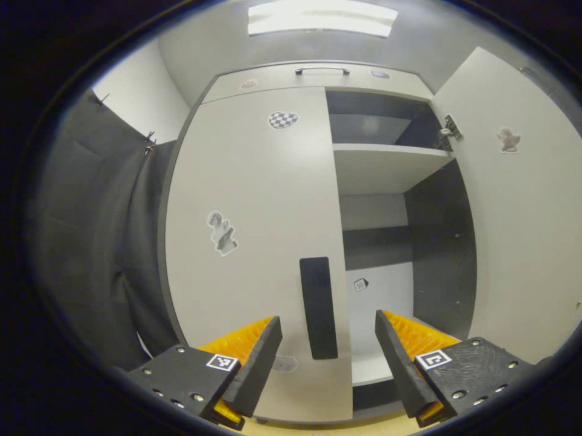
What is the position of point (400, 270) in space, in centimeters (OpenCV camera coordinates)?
(31.1, 17.7, 47.7)

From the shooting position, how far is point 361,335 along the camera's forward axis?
17.44 inches

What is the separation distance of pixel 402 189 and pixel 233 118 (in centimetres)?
47.2

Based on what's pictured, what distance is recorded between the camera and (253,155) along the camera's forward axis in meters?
0.274

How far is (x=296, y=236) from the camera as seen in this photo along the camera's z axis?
0.241m

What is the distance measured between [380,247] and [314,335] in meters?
0.393

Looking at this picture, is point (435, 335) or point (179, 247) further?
point (179, 247)

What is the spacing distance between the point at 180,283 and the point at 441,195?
529 millimetres

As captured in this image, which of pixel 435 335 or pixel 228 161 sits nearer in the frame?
pixel 435 335

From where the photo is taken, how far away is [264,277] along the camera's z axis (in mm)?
234

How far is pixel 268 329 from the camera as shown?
0.122 m

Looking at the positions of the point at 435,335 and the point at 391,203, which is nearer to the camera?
the point at 435,335

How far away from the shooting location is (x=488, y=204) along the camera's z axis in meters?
0.190

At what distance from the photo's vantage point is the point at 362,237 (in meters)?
0.512

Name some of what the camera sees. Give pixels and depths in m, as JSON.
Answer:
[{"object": "shoe cabinet", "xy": [327, 79], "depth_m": 0.312}, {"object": "metal hinge", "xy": [451, 128], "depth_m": 0.241}, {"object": "small tag", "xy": [361, 283], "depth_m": 0.492}]

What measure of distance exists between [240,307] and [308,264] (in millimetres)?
123

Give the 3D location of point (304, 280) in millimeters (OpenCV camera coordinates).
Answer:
(12, 75, 196)

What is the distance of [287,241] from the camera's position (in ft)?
0.790
